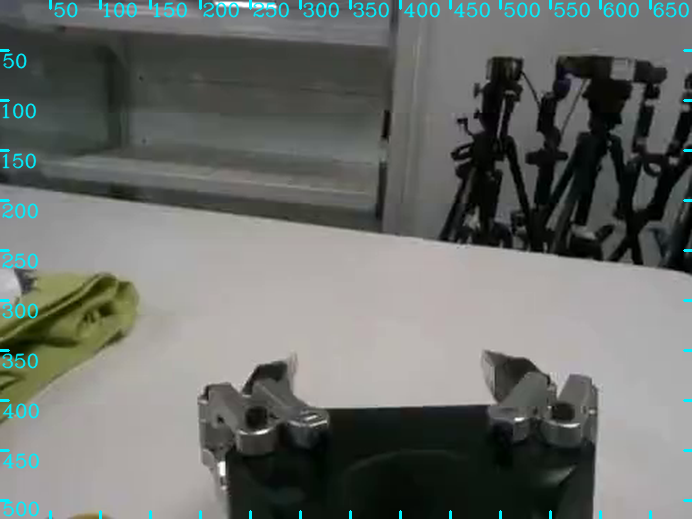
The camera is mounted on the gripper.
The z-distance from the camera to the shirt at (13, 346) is 340 millimetres.
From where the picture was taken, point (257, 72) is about 1441 millimetres away.
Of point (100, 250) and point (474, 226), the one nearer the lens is point (100, 250).
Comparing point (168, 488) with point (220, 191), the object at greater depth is point (220, 191).
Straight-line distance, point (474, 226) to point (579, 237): 311 millimetres.
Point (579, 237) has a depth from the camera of 1193 millimetres.
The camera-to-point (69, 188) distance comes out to 1438 millimetres.
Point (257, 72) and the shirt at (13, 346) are 1266 millimetres apart.
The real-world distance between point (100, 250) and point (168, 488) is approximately 381 millimetres.
